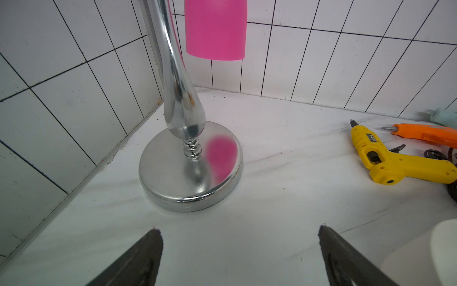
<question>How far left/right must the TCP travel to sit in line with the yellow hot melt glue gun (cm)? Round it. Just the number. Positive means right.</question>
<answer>22</answer>
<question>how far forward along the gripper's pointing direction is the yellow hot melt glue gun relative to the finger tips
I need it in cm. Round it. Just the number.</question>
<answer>13</answer>
